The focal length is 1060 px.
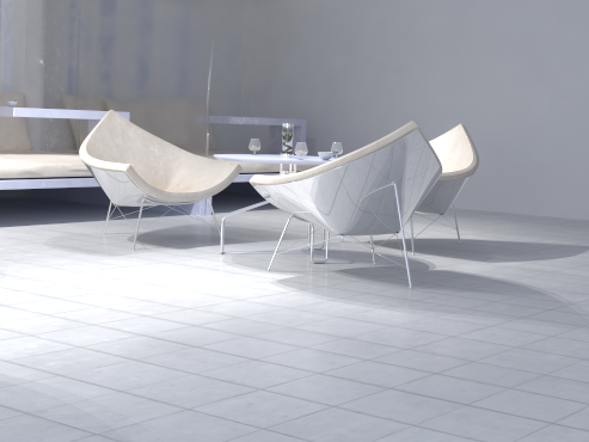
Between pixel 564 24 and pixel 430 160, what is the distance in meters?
4.42

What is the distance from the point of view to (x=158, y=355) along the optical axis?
10.9ft

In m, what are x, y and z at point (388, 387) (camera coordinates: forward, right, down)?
(2.99, 0.27, 0.47)

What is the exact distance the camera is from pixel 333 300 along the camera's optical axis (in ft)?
14.5

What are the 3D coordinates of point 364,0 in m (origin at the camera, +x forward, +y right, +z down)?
(10.09, 0.68, -2.12)

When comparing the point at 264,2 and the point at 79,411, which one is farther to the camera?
the point at 264,2

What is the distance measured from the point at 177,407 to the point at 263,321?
1.19m

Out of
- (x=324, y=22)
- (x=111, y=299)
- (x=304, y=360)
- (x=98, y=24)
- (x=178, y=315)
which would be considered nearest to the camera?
(x=304, y=360)

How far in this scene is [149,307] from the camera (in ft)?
13.6

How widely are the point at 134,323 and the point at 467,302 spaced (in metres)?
1.44

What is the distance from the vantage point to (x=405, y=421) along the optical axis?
2.66m

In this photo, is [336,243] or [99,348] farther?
[336,243]

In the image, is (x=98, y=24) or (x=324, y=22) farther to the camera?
(x=324, y=22)

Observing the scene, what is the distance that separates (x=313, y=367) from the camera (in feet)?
10.6

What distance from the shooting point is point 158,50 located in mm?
8220

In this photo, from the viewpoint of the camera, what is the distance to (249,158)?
548 cm

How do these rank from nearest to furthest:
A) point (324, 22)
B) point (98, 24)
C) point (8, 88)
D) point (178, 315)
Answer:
point (178, 315) < point (98, 24) < point (8, 88) < point (324, 22)

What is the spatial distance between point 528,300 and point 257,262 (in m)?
1.54

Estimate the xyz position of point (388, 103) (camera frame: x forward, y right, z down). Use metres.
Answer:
(9.98, 0.90, -1.12)

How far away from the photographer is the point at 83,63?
8778 millimetres

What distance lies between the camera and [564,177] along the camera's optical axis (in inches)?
349

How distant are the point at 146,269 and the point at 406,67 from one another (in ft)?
17.3

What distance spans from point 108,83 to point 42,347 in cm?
545
